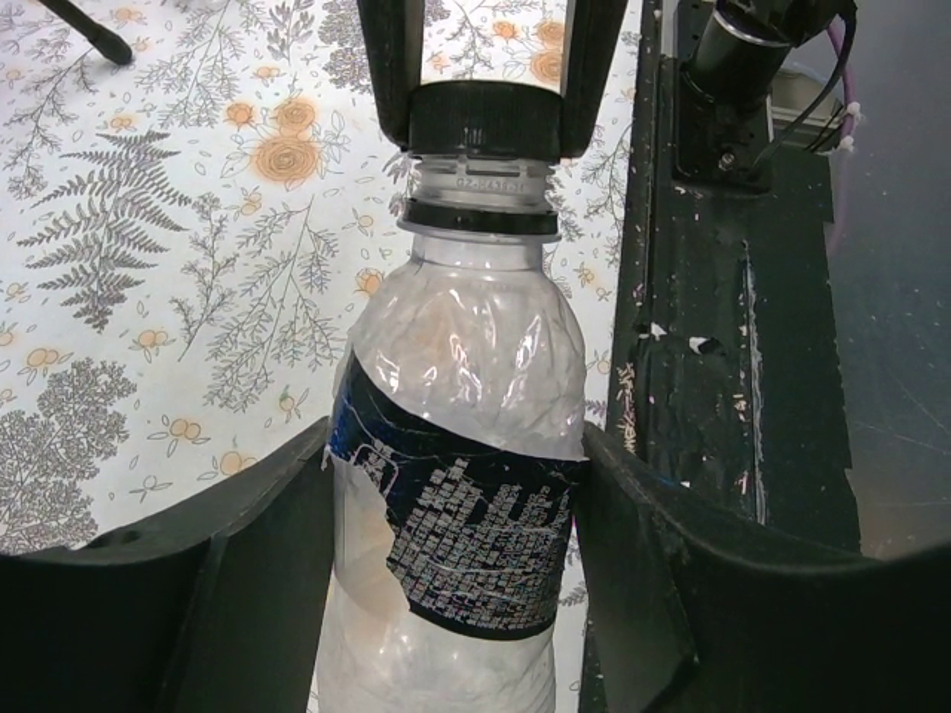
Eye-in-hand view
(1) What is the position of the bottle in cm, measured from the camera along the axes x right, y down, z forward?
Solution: (0.0, 0.3, 10.1)
